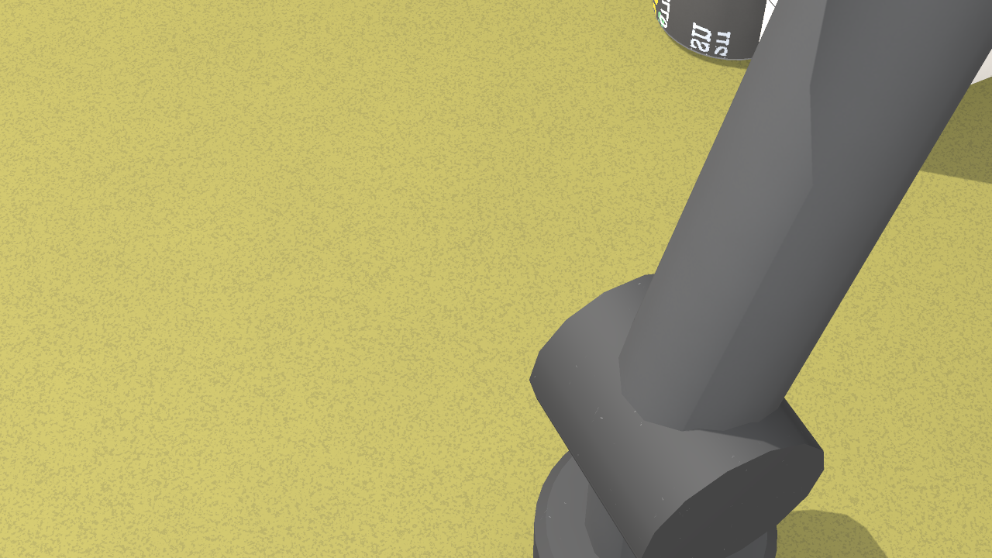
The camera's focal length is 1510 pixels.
(1) I want the one farther from the camera, the surface at <947, 406> or the surface at <682, 284>.
Solution: The surface at <947, 406>, I'd say.
(2) Say the depth of the surface at <632, 354>.
Solution: 0.444 m, roughly.
(3) What is the distance between the camera and the surface at <78, 349>?
Solution: 0.615 m from the camera.
(4) How far into the scene is the surface at <575, 497>, counting from the camera?
Solution: About 0.535 m from the camera.
(5) What distance separates the surface at <607, 191> from the camera?
Solution: Roughly 0.663 m.
(6) Tell me the distance between the surface at <983, 300> and the surface at <947, 406>.
Solution: roughly 0.057 m
(7) How far from the surface at <575, 497> is the surface at <682, 284>?
Solution: It comes to 0.147 m.
(8) Does the gap between the lens and the surface at <983, 300> exceed 0.98 m? Reply YES or NO.
Solution: NO
